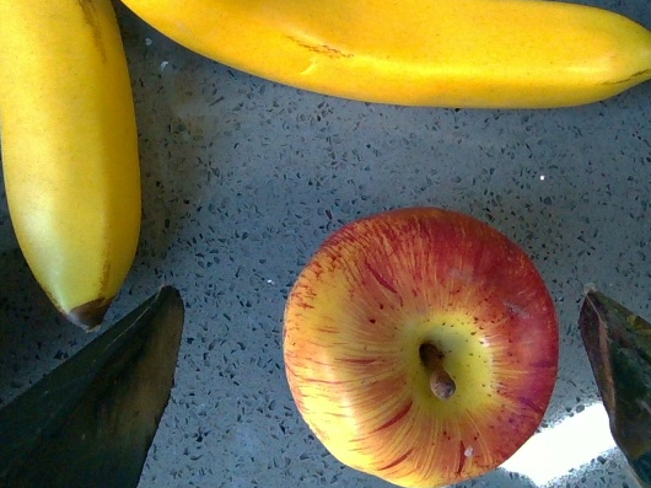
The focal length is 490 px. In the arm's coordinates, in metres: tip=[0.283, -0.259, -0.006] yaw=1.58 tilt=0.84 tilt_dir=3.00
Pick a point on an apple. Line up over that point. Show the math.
Apple: pixel (421, 330)
Spot straight below the gripper: (361, 308)
Offset right in the picture ≈ 0.016 m
Offset up in the picture ≈ -0.004 m
Picture right, in the arm's axes = (cos(yaw), sin(yaw)) = (cos(1.58), sin(1.58)) = (-0.009, 1.000)
Picture up, in the arm's axes = (-sin(yaw), cos(yaw)) = (-1.000, -0.009)
Move = offset right · picture right + offset up · picture up = 0.016 · (-0.009, 1.000) + (-0.004) · (-1.000, -0.009) = (0.004, 0.016) m
New position = tip + move = (0.283, -0.259) + (0.004, 0.016) = (0.287, -0.243) m
Length of the move = √(0.004² + 0.016²) = 0.016 m
Lined up before the move (within 0.02 m)? 0.016 < 0.02, so yes
